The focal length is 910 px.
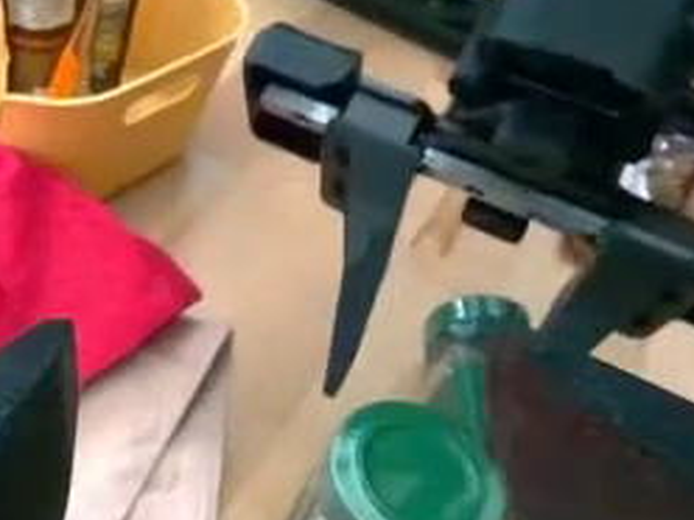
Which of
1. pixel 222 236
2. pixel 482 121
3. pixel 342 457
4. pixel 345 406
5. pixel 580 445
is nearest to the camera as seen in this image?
pixel 580 445

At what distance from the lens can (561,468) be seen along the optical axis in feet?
0.303

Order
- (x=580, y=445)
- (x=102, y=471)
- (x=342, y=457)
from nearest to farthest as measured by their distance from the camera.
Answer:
1. (x=580, y=445)
2. (x=342, y=457)
3. (x=102, y=471)

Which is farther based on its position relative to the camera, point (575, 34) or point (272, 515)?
point (272, 515)

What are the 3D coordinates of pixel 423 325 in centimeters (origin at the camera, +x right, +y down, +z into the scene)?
(3.0, 2.8, 40.3)

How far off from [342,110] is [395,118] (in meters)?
0.018

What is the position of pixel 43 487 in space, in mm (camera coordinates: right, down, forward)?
(-30, 23, 86)

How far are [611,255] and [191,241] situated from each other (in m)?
0.210

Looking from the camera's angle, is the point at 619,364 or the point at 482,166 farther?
the point at 619,364

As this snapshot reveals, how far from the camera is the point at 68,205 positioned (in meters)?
0.347

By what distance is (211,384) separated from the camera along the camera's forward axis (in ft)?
1.191

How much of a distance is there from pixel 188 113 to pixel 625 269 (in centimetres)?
22.6

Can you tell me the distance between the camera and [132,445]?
12.91 inches

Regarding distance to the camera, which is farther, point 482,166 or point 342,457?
point 482,166

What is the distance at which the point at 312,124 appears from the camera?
299 millimetres

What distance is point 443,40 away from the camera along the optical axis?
60.9 cm

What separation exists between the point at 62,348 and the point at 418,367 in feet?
1.068

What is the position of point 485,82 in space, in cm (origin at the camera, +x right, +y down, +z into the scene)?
(3.9, -5.2, 27.3)

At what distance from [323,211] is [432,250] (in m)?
0.058

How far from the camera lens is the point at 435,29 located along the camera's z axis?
0.609 meters

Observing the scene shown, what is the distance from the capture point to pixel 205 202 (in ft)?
1.454

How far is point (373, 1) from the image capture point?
61.5cm
